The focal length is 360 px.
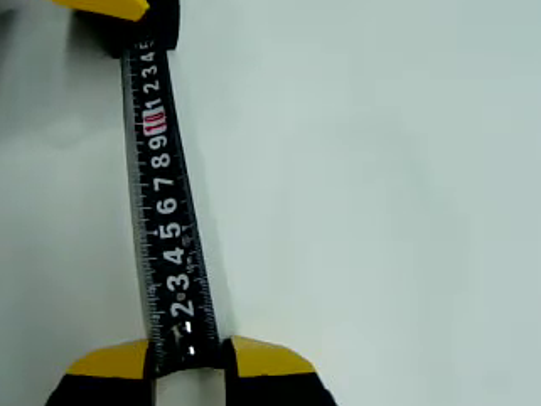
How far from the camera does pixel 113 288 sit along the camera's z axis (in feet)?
0.432

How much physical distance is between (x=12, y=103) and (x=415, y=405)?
254 mm

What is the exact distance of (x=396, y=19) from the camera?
20.8cm

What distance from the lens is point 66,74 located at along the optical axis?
0.160m

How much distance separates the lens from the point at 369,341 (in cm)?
14.1

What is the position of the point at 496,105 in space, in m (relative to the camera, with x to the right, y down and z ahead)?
(0.155, -0.058, 0.198)

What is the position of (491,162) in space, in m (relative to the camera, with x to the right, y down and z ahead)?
(0.133, -0.020, 0.181)

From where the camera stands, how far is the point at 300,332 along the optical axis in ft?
0.453

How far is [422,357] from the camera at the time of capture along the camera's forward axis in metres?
0.141

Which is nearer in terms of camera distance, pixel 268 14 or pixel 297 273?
pixel 297 273

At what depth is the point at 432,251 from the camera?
158 mm

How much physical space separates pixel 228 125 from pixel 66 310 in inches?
4.35

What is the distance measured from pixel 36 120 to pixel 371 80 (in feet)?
0.597

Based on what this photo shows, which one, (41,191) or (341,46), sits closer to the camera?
(41,191)

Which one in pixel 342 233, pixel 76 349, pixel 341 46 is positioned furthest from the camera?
pixel 341 46

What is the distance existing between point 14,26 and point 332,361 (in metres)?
0.267

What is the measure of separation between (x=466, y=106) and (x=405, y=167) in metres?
0.071

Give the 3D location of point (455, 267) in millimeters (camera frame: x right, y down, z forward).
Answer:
(93, 32, 157)

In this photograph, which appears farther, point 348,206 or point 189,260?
point 348,206

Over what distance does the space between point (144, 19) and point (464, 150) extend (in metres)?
0.184

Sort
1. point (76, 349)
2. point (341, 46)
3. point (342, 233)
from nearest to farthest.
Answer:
point (76, 349) → point (342, 233) → point (341, 46)

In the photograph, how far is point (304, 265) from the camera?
0.147 m

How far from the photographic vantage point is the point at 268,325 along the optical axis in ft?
0.450
